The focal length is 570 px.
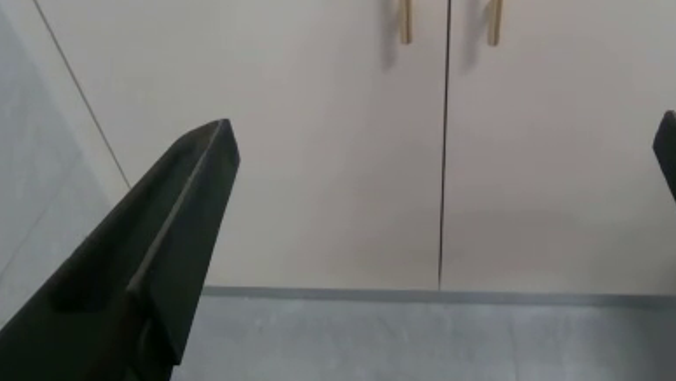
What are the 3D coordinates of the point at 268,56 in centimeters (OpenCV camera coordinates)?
(-6.7, -13.1, 56.1)

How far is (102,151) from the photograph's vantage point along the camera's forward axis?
0.695 metres

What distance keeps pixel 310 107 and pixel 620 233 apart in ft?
1.416

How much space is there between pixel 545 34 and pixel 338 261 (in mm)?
430

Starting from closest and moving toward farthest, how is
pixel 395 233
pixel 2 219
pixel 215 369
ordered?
pixel 2 219
pixel 395 233
pixel 215 369

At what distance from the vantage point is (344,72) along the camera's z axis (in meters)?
0.563

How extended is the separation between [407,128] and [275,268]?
1.079ft

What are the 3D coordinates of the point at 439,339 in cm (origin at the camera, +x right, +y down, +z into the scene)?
(16.2, 23.7, 90.7)

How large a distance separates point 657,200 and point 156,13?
1.938 ft

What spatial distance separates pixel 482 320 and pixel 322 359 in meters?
0.265

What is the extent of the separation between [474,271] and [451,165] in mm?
219

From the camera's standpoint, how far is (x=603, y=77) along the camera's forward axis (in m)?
0.529

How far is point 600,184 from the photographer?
0.638m

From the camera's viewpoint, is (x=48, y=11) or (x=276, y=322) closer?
(x=48, y=11)

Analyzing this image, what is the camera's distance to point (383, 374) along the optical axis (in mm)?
878

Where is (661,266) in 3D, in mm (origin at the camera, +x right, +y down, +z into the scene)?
(447, 106, 745)

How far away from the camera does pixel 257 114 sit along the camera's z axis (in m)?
0.619

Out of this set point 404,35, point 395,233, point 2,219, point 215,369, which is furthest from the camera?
point 215,369

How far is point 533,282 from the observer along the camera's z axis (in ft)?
2.623

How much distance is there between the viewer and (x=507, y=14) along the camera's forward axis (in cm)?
49.2

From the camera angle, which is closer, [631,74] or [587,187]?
[631,74]

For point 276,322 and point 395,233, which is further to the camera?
point 276,322

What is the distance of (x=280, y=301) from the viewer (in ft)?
3.228
